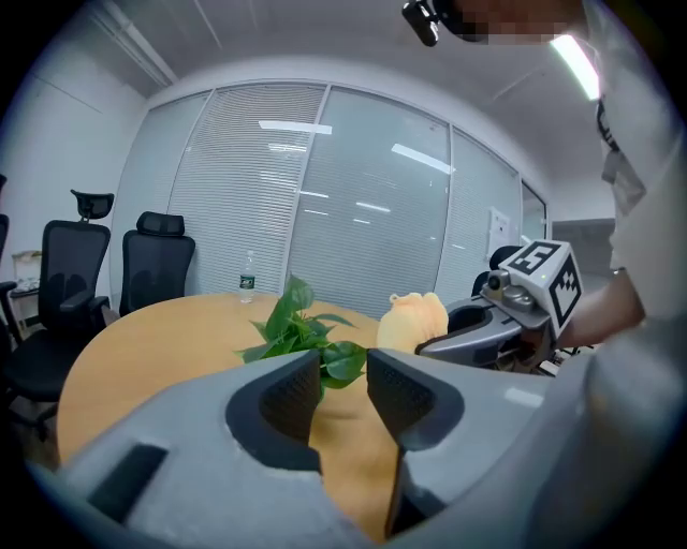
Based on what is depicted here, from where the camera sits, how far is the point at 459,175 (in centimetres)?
115.4

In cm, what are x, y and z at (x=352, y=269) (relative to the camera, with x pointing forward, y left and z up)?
(110.1, -5.3, 0.9)

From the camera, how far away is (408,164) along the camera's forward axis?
1.082m

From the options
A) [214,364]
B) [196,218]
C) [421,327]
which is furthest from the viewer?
[196,218]

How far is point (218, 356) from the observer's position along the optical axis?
12.01 inches

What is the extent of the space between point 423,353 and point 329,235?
0.995 m

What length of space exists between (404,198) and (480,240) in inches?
34.25

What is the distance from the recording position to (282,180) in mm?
988

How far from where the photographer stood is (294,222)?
40.21 inches

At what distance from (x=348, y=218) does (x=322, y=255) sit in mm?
308

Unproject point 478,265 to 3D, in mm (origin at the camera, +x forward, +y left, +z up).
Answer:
(1259, -1236, 51)

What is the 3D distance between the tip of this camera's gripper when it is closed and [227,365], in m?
0.365

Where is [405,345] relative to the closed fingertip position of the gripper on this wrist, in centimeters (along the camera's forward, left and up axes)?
(3.5, -5.1, -2.0)

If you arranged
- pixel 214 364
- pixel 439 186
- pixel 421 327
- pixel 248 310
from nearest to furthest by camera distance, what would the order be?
1. pixel 421 327
2. pixel 214 364
3. pixel 248 310
4. pixel 439 186

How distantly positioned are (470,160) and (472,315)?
185.6cm

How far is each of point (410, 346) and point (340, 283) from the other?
0.961 metres

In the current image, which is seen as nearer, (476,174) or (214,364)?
(214,364)

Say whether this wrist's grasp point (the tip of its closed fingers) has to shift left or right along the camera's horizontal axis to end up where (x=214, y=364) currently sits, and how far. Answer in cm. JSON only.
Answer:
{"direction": "left", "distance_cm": 30.1}

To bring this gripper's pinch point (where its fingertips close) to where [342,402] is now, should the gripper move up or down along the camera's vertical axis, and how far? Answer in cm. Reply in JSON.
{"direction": "down", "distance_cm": 20.7}

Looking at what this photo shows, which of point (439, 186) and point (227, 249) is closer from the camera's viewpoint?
point (227, 249)

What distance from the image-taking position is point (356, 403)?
270 mm

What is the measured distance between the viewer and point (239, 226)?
98.2cm

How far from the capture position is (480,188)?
119.8 centimetres

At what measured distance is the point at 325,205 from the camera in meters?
1.038

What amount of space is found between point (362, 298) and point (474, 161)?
1741 millimetres

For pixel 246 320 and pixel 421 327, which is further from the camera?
pixel 246 320

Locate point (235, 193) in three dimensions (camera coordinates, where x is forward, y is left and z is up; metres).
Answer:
(0.952, 0.767, 0.546)
